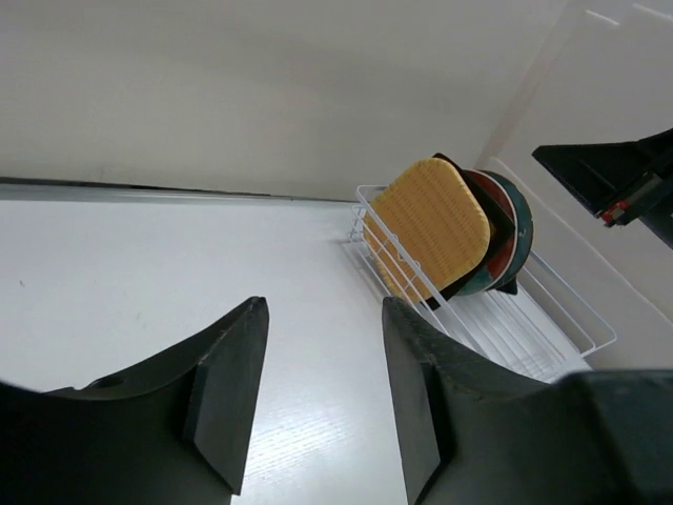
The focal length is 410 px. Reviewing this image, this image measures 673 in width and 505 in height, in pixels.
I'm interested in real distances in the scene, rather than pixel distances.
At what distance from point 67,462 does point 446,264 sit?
0.602 metres

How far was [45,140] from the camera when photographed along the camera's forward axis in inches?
22.07

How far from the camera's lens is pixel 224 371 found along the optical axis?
0.310ft

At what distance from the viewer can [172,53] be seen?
55.1 centimetres

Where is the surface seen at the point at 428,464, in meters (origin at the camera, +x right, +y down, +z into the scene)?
(0.016, 0.038, 0.075)

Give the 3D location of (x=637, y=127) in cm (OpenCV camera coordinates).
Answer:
(54.2, -23.8, 74.0)

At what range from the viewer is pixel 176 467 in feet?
0.227

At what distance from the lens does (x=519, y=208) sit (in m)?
0.634

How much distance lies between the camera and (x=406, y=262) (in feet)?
2.198

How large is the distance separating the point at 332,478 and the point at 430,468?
42.8cm

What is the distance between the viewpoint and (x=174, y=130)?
0.630m

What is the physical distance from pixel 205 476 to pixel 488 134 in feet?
3.325

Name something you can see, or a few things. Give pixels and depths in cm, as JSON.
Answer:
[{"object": "rack", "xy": [547, 317], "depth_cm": 84.3}, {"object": "dark red plate", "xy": [497, 194], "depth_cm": 63.6}, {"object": "teal plate", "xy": [523, 225], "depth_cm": 62.9}, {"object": "square mustard-yellow plate", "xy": [431, 223], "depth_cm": 63.6}]

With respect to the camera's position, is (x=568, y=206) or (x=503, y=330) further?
(x=568, y=206)

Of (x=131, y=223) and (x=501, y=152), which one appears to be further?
(x=501, y=152)

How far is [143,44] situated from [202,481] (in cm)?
59.7

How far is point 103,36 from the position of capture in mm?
504
